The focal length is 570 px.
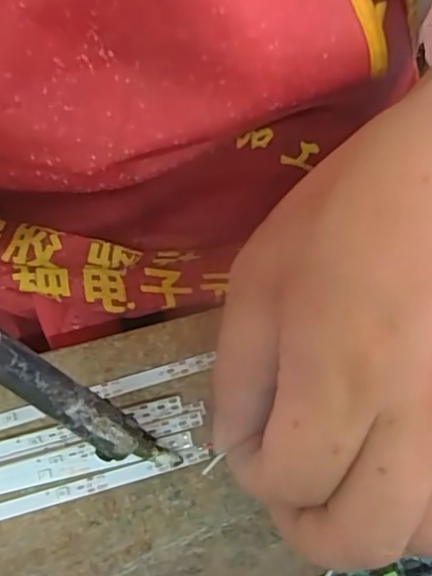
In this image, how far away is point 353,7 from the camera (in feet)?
0.72

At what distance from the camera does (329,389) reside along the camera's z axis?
134 mm

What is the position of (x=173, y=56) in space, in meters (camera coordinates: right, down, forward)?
(-0.013, -0.076, 0.197)

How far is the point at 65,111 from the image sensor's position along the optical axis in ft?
0.66

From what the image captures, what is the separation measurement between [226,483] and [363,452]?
74mm

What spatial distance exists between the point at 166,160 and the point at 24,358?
0.322 ft

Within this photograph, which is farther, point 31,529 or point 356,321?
point 31,529

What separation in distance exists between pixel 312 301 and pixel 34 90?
4.80 inches

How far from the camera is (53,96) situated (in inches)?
7.90

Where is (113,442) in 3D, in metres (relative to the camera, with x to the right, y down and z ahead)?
(-0.031, 0.047, 0.172)

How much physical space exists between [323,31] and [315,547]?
0.18 meters

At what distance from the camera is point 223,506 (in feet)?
0.64

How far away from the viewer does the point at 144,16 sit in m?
0.19

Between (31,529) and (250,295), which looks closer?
(250,295)

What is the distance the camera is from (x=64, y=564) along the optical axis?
18.8cm

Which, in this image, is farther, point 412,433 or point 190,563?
point 190,563

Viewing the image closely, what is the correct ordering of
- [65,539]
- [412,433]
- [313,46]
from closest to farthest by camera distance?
[412,433] < [65,539] < [313,46]

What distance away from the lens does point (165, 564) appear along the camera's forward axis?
0.19 meters

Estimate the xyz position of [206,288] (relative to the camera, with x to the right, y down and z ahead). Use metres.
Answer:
(-0.004, 0.001, 0.296)

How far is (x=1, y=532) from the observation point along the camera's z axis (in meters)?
0.19

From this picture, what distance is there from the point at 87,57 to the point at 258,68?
5.7 centimetres

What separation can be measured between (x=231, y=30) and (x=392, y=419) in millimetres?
135

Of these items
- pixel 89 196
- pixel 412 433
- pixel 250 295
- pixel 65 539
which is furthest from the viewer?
pixel 89 196
